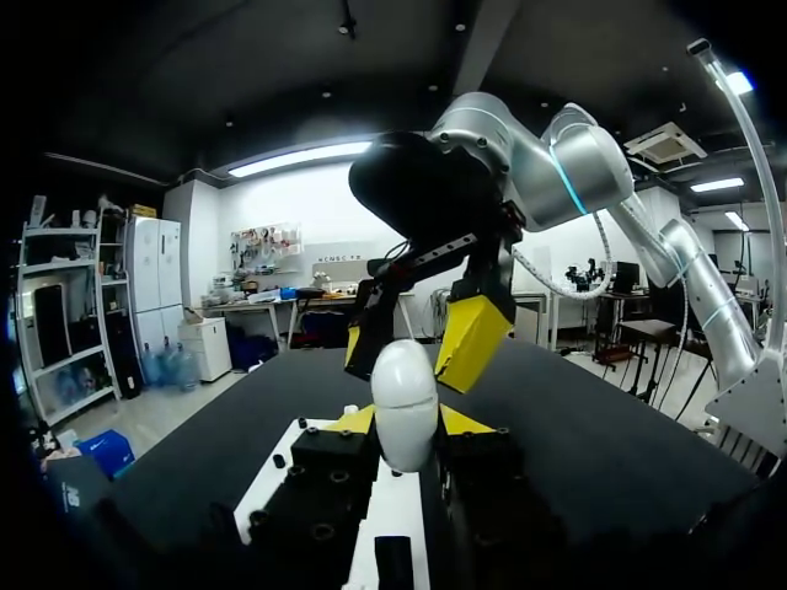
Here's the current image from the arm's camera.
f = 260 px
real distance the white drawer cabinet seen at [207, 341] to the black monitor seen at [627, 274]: 4.28 meters.
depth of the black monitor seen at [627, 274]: 1.96 meters.
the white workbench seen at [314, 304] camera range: 2.54 meters.
